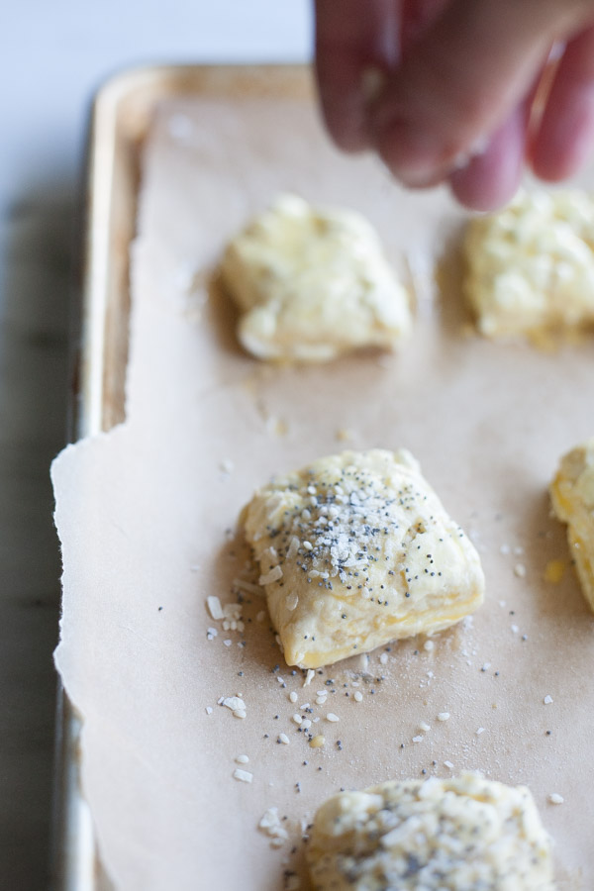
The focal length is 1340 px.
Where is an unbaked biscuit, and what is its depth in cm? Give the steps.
Position in the image: (358, 556)
Edges: (247, 539), (483, 578)
Apparent size = sqrt((483 - 247)^2 + (578 - 539)^2) = 239 px
Actual size: about 5.8 cm
Distance = focal length * actual size / apparent size = 1340 * 5.8 / 239 = 32.5 cm
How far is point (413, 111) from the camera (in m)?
0.30
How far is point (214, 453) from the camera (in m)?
0.36
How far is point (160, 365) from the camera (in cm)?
37.9
